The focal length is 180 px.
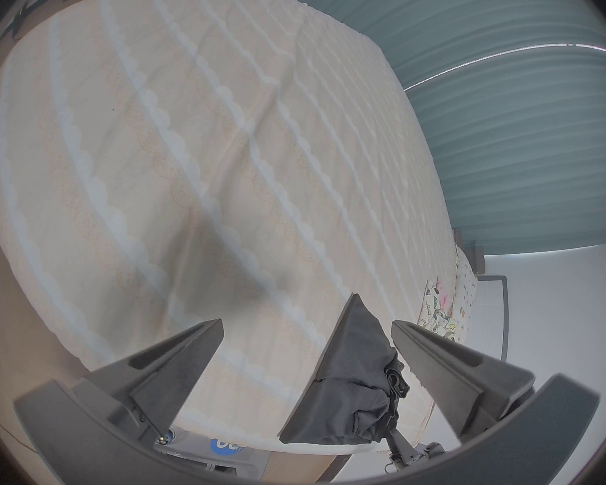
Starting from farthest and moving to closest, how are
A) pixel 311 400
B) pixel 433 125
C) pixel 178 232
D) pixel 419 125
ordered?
pixel 433 125, pixel 419 125, pixel 311 400, pixel 178 232

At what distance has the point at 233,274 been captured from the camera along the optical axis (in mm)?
156

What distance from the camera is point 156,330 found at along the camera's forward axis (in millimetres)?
110

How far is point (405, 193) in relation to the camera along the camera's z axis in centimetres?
44.8

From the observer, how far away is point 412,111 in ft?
2.564

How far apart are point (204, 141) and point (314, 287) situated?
0.195 metres

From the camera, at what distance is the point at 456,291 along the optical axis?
3.187 ft

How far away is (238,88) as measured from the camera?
6.26 inches

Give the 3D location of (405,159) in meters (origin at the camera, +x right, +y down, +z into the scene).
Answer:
(0.316, -0.254, 0.485)

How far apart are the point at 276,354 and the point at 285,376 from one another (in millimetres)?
33

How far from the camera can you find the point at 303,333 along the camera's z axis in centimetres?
20.2

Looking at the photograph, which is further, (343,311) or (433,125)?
(433,125)

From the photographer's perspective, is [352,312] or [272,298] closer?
[272,298]

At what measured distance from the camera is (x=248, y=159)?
6.63 inches

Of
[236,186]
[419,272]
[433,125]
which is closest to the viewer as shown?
[236,186]

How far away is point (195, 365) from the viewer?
0.213 ft

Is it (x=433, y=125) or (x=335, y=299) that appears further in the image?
(x=433, y=125)

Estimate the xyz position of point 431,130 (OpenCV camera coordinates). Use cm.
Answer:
(96.5, -83.1, 104.1)

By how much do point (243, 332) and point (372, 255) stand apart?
0.792 ft

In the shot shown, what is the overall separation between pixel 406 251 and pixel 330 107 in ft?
1.220

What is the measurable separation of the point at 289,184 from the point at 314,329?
17.7 cm

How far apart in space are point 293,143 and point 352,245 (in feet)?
0.550

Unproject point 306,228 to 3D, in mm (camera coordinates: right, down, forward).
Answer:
(4, -17, 214)
